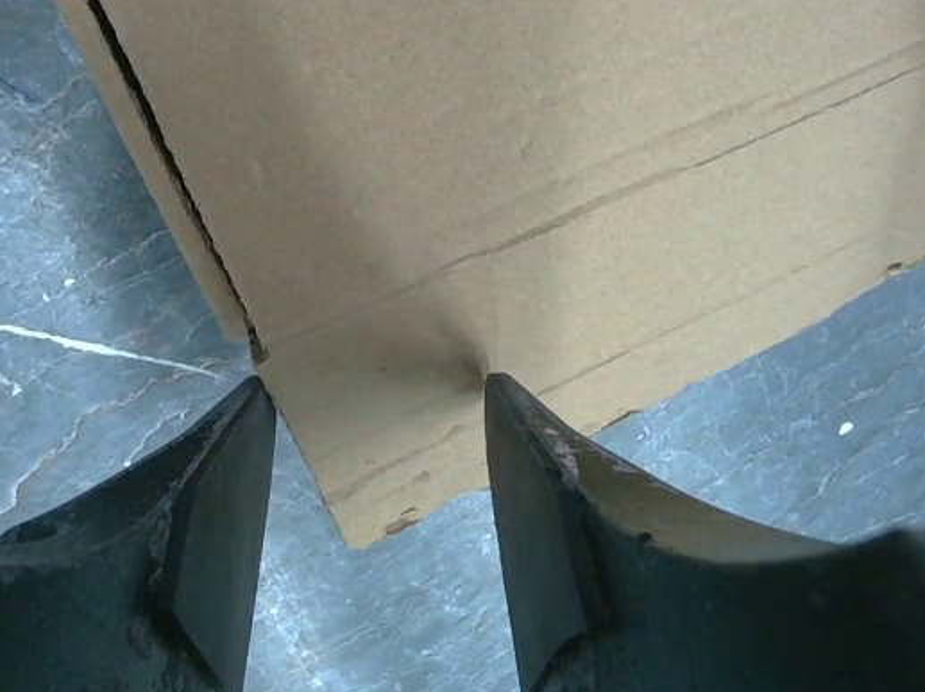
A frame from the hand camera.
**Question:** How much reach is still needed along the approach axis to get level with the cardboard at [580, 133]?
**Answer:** 0.025 m

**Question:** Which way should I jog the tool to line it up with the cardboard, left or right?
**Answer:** Right

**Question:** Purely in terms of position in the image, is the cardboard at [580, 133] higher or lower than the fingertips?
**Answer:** Higher

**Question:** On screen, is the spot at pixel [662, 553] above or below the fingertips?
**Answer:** Below

